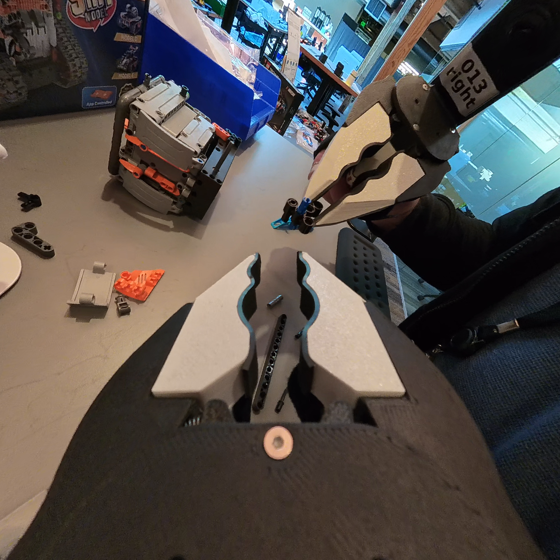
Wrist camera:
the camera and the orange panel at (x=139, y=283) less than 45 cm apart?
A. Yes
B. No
A
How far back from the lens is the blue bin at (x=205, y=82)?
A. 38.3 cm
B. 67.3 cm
A
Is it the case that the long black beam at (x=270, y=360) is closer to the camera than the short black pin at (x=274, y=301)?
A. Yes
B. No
A
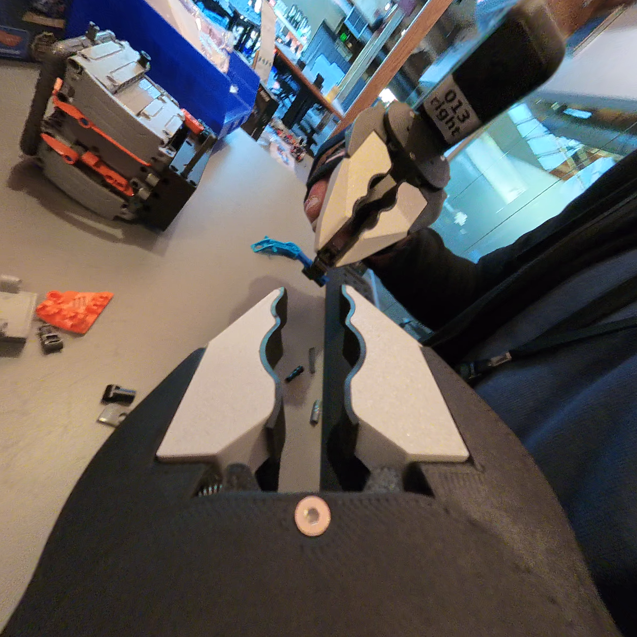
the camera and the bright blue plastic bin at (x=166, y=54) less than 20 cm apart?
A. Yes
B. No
B
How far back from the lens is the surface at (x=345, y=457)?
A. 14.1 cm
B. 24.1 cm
B
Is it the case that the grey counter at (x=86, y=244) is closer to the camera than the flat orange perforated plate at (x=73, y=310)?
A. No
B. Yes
A
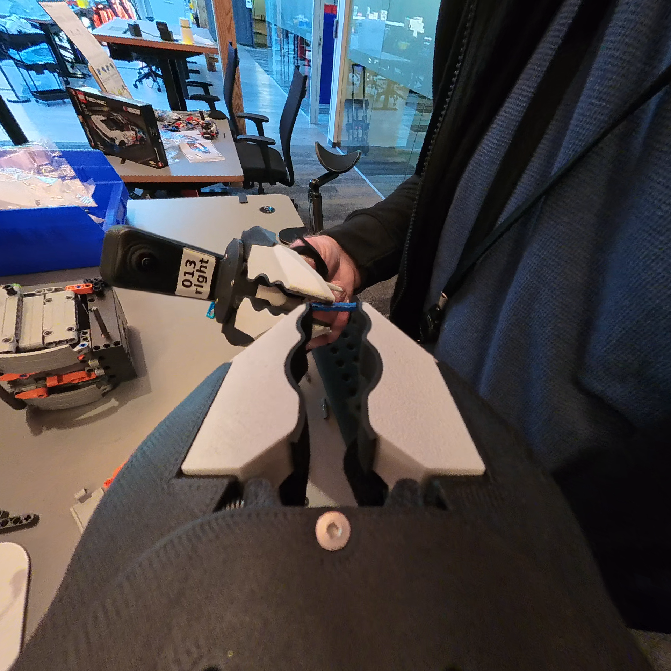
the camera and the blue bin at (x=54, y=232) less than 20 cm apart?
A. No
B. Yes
A
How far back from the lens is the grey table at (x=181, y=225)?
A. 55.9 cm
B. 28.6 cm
A
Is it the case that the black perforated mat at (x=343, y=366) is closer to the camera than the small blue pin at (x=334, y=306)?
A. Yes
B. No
B
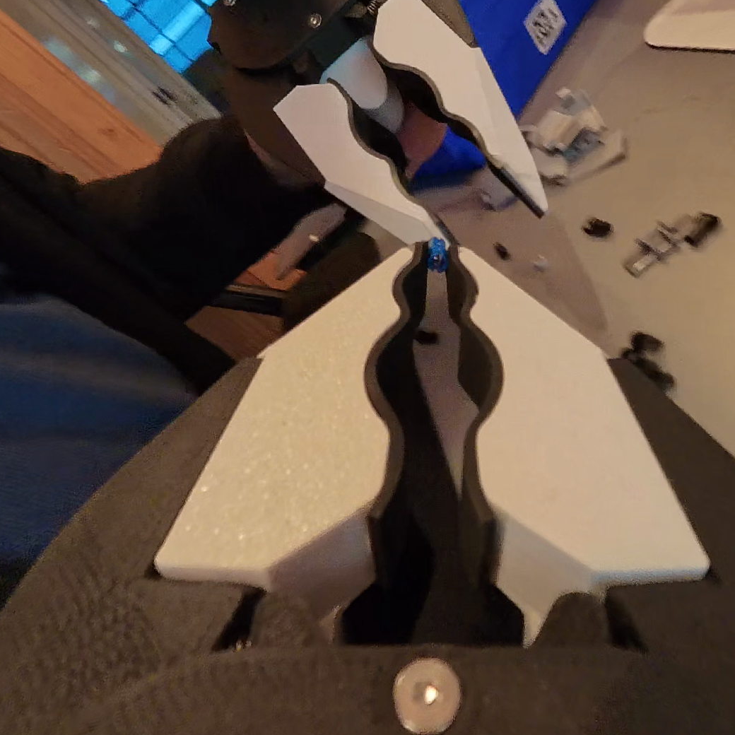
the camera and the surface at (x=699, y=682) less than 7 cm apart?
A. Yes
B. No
A
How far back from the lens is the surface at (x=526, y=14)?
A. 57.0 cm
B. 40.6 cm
B
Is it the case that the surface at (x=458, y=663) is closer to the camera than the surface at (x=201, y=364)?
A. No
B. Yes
B
